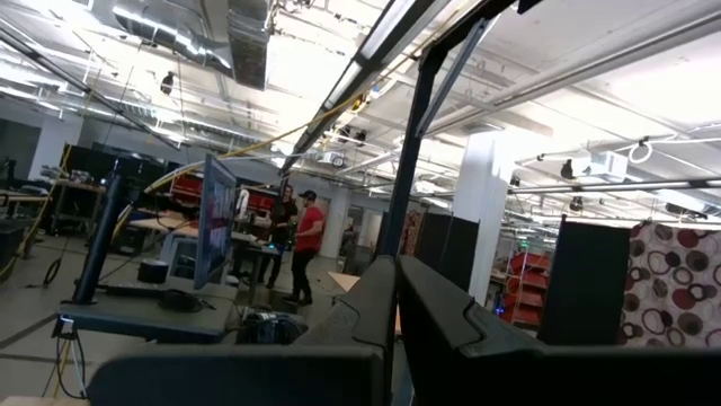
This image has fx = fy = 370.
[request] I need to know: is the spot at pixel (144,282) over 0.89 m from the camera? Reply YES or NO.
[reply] YES
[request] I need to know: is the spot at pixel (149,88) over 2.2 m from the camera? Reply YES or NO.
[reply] YES
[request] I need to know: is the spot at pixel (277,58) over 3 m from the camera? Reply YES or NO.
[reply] YES
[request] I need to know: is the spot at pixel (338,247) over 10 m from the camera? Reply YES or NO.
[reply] NO
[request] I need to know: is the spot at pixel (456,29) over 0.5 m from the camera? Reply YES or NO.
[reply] YES
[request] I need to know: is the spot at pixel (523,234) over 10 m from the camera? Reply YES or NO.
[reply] NO
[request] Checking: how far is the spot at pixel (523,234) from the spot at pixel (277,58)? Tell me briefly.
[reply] Straight line: 4.6 m.
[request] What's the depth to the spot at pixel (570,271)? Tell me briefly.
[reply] Close to 2.4 m.
